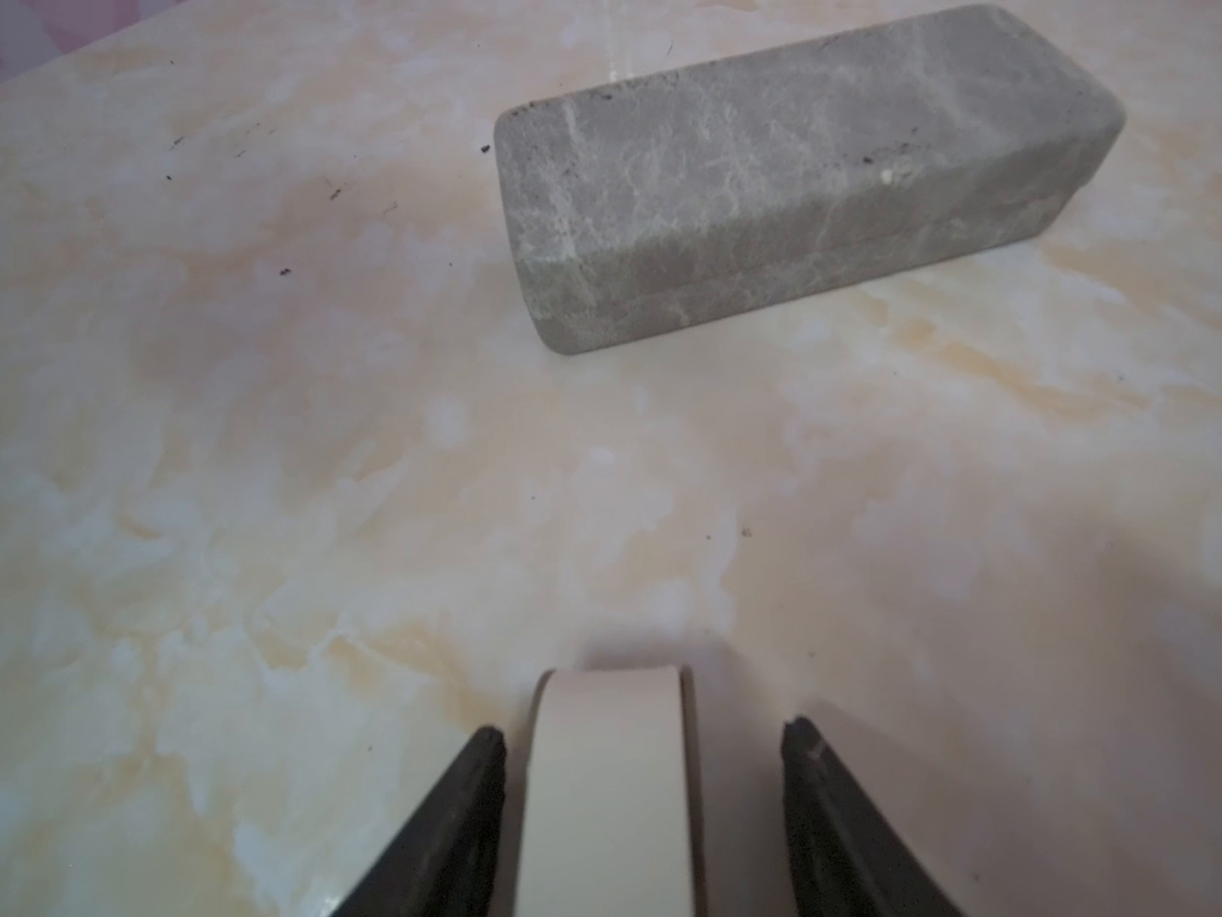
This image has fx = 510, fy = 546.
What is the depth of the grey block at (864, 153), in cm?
12.9
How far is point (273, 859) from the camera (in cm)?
9.7
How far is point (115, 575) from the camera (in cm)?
12.8
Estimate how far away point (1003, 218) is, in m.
0.144
